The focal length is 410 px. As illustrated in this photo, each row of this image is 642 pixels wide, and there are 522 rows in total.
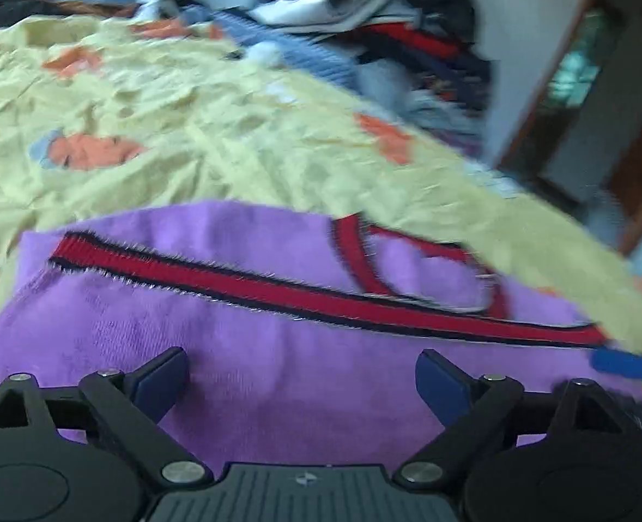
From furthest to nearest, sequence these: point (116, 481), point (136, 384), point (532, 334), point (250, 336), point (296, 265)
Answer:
point (532, 334)
point (296, 265)
point (250, 336)
point (136, 384)
point (116, 481)

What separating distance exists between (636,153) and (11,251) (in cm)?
290.2

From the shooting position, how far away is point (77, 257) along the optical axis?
6.77 inches

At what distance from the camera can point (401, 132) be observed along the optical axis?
59.0 cm

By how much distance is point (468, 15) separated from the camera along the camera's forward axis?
1.568 m

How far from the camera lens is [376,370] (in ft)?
0.663

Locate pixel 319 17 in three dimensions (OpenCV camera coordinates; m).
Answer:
(0.002, -1.039, 1.510)

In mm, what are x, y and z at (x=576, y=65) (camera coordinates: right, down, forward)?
(2475, -1857, 2982)

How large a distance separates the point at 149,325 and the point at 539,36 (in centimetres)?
247.6

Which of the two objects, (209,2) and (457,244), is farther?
(209,2)

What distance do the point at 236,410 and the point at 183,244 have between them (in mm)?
107

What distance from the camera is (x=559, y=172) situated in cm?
349.5

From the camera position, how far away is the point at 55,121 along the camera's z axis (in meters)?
0.265

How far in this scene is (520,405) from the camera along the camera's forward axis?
8.1 centimetres

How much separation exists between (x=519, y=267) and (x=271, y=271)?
0.290m

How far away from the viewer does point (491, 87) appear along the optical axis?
1.919m

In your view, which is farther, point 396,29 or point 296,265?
point 396,29
